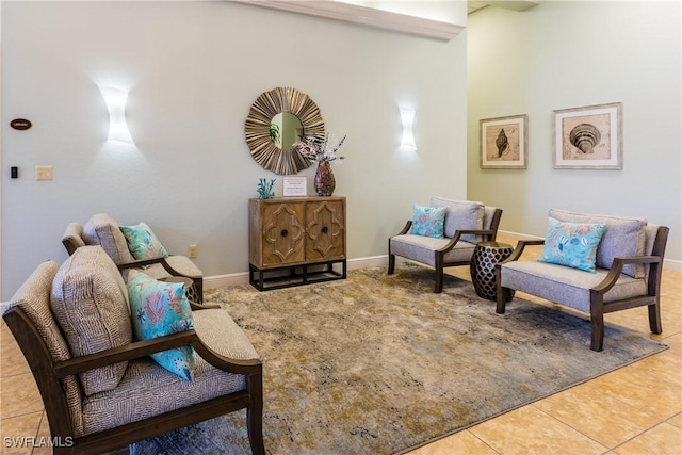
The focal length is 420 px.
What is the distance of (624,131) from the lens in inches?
210

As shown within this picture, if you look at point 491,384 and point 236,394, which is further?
point 491,384

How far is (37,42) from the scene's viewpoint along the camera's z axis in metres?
3.54

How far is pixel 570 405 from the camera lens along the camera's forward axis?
2.28m

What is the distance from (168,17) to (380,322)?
344 cm

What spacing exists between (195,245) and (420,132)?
124 inches

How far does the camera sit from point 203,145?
4.25 metres

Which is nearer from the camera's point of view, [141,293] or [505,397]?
[141,293]

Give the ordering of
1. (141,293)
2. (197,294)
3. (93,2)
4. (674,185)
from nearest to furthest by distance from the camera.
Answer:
(141,293) < (197,294) < (93,2) < (674,185)

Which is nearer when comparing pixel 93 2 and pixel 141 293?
pixel 141 293

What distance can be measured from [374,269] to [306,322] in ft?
6.32

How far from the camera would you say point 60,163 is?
368cm

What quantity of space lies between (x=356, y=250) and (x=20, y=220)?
3373 millimetres

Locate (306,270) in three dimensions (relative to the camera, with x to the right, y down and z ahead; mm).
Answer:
(-377, 464, 4598)

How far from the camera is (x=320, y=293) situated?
4.27 meters

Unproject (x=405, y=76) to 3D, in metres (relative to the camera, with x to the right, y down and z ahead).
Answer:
(0.82, -1.92, 5.35)

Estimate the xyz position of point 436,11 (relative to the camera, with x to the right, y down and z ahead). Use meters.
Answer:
(1.22, -2.76, 5.40)

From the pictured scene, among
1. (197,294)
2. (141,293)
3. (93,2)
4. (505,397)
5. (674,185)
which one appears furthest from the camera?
(674,185)

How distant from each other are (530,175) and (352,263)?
3.44 meters

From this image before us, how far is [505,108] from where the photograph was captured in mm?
6930

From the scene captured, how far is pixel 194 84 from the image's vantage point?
4.16m

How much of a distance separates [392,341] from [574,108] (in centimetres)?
475

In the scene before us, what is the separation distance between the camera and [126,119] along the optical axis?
12.8 feet
